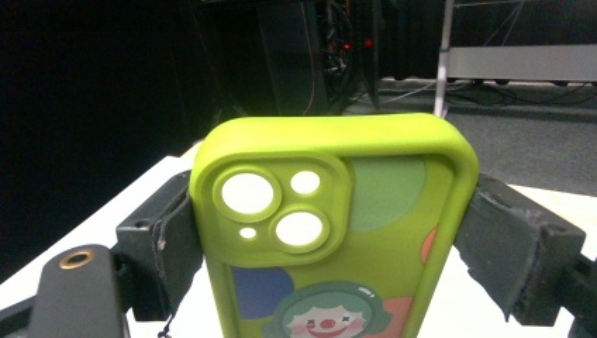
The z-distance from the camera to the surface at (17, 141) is 87 cm.
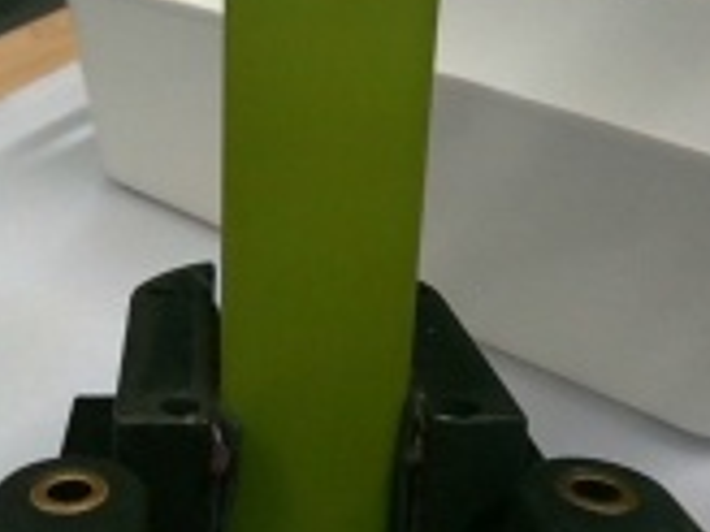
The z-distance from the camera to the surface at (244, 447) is 8 cm.
